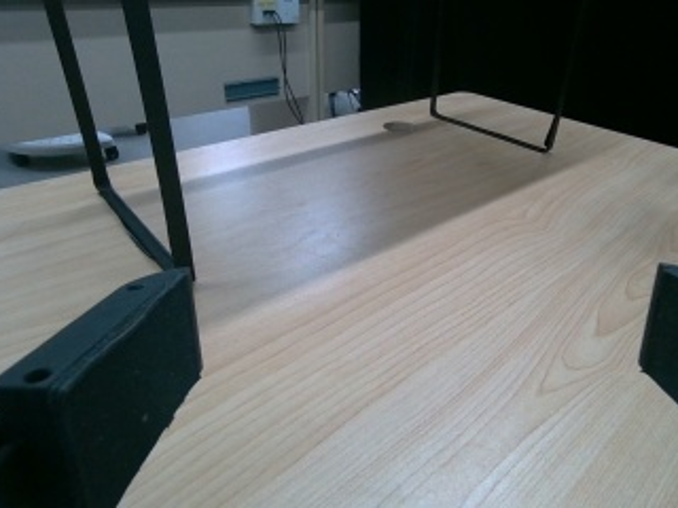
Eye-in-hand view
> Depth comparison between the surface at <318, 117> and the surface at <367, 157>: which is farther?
the surface at <318, 117>
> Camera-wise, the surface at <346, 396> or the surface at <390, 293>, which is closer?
the surface at <346, 396>
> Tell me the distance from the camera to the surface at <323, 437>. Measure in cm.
25.5 cm
